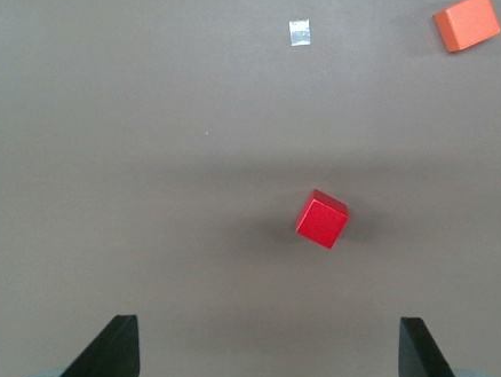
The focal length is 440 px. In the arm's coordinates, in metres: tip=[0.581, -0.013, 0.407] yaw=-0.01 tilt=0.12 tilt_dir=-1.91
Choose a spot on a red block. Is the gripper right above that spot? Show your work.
Red block: at (324, 217)
Going straight down, the gripper lands at: (303, 142)
Offset right in the picture ≈ 0.026 m
Offset up in the picture ≈ -0.086 m
Picture right, in the arm's axes = (cos(yaw), sin(yaw)) = (cos(-0.01), sin(-0.01)) = (1.000, -0.010)
Picture up, in the arm's axes = (-sin(yaw), cos(yaw)) = (0.010, 1.000)
Move = offset right × picture right + offset up × picture up = 0.026 × (1.000, -0.010) + (-0.086) × (0.010, 1.000) = (0.025, -0.086) m
New position = tip + move = (0.581, -0.013) + (0.025, -0.086) = (0.606, -0.099) m
Distance to move = √(0.025² + (-0.086)²) = 0.090 m
Lined up (within 0.02 m)? 0.090 ≥ 0.02, so no
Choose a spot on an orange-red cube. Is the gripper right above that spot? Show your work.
Orange-red cube: at (467, 23)
Going straight down, the gripper lands at: (303, 142)
Offset right in the picture ≈ 0.187 m
Offset up in the picture ≈ 0.140 m
Picture right, in the arm's axes = (cos(yaw), sin(yaw)) = (cos(-0.01), sin(-0.01)) = (1.000, -0.010)
Picture up, in the arm's axes = (-sin(yaw), cos(yaw)) = (0.010, 1.000)
Move = offset right × picture right + offset up × picture up = 0.187 × (1.000, -0.010) + 0.140 × (0.010, 1.000) = (0.188, 0.138) m
New position = tip + move = (0.581, -0.013) + (0.188, 0.138) = (0.769, 0.125) m
Distance to move = √(0.188² + 0.138²) = 0.233 m
Lined up (within 0.02 m)? 0.233 ≥ 0.02, so no
